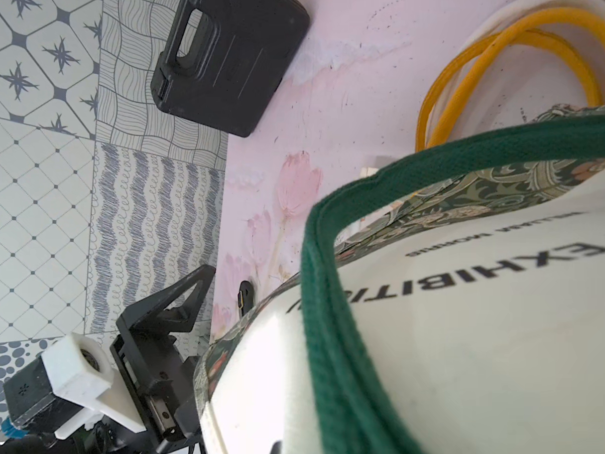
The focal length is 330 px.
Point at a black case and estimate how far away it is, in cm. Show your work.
Position in the image: (212, 86)
Edges: (171, 30), (287, 67)
Apparent size = √((287 − 171)² + (67 − 30)²) = 122 px
Actual size ≈ 19.0 cm
Depth = focal length × actual size / apparent size = 330 × 19.0 / 122 = 51.4 cm
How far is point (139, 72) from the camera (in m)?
0.647
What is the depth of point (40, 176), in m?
0.576
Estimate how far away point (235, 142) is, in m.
0.731
